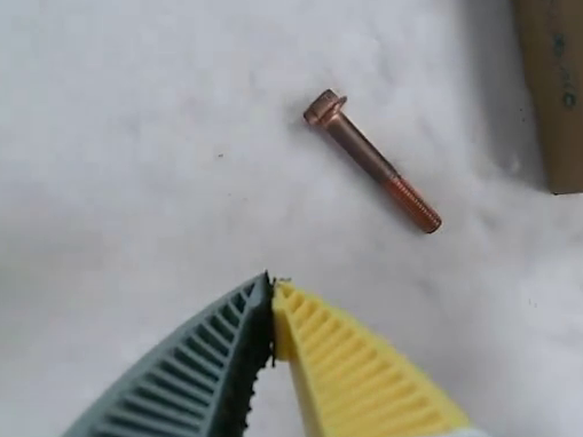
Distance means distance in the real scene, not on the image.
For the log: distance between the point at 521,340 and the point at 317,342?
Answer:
155 mm
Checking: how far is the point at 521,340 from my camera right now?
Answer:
225 mm
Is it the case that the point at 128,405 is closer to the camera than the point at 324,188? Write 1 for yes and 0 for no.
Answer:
1
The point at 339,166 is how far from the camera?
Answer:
221 mm
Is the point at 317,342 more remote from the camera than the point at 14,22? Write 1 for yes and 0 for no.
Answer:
0
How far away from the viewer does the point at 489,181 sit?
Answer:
228 mm
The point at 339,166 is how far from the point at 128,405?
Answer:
152 mm
